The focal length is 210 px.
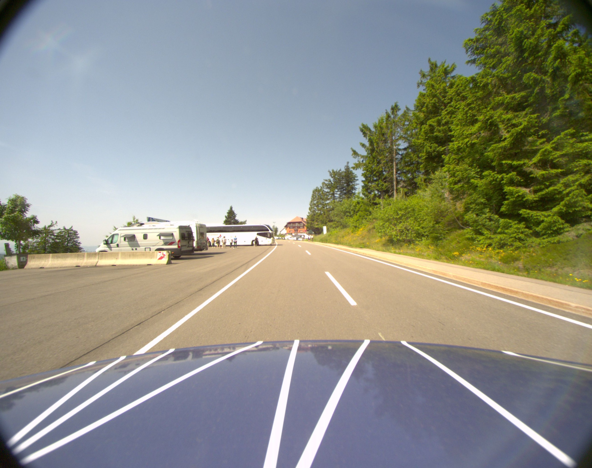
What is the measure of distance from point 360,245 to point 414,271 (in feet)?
49.0

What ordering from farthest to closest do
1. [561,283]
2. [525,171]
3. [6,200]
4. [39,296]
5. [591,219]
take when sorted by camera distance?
[6,200] > [525,171] > [591,219] > [561,283] > [39,296]

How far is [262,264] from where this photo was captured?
1226 centimetres

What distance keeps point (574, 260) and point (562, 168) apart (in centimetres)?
413

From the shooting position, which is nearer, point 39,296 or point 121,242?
point 39,296

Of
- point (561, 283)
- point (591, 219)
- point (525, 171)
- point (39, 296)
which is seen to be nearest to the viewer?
point (39, 296)

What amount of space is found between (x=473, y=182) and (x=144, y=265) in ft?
61.7

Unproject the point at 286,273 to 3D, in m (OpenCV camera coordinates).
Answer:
(-0.48, 1.64, 9.17)

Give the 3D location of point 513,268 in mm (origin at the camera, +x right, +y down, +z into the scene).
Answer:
(8862, 1302, 8519)

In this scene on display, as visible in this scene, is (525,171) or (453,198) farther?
(453,198)

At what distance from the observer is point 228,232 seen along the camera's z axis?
32859 millimetres

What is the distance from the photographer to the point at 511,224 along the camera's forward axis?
9.71 meters

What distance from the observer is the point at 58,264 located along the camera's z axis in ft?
40.1

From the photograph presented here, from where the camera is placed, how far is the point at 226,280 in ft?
26.6

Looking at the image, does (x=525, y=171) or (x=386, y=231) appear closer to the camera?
(x=525, y=171)

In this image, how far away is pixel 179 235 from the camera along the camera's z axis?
14510 millimetres

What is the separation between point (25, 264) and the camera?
12.5 metres

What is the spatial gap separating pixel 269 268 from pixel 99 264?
1026cm

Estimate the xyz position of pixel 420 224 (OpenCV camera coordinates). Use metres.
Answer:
(9.77, -0.96, 16.53)

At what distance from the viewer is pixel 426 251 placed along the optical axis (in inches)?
562

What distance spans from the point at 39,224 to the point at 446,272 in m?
25.2

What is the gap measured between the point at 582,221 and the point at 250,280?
13794mm

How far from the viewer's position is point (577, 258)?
692cm
